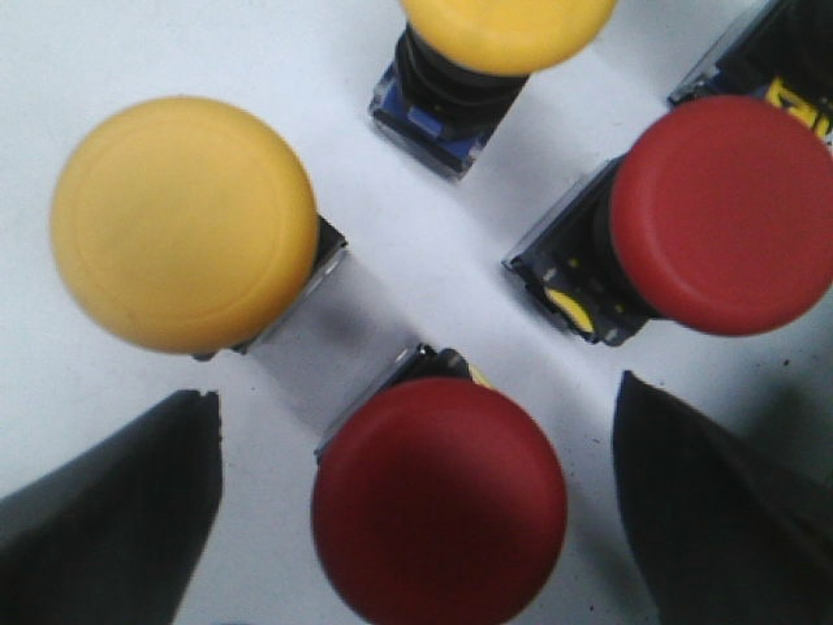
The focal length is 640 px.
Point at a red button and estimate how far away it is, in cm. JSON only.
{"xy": [440, 498], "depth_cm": 9.3}
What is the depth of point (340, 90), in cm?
17.2
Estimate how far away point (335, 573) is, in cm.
9.2
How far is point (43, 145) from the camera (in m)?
0.16
